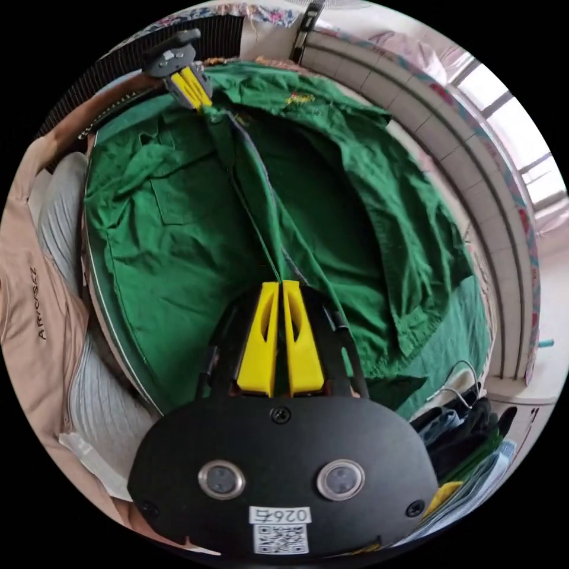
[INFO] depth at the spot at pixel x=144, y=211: 21 cm
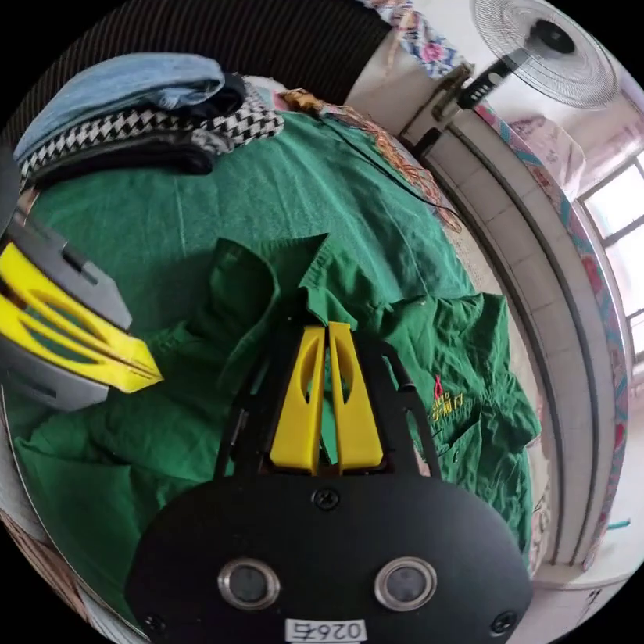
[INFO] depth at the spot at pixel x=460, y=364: 31 cm
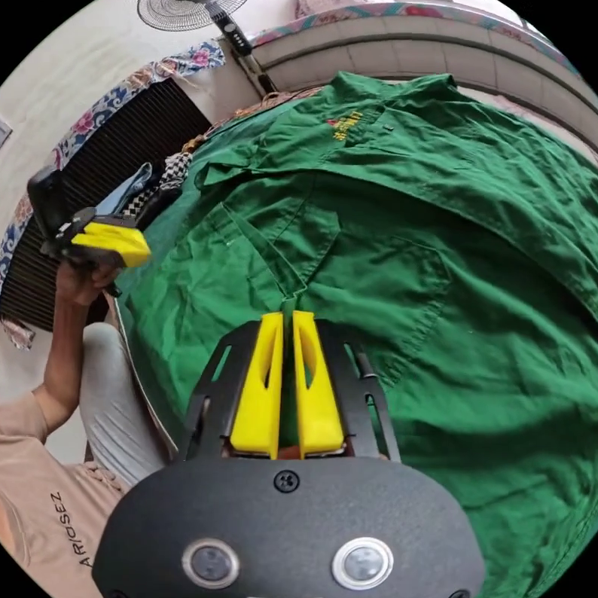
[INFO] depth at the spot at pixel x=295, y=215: 30 cm
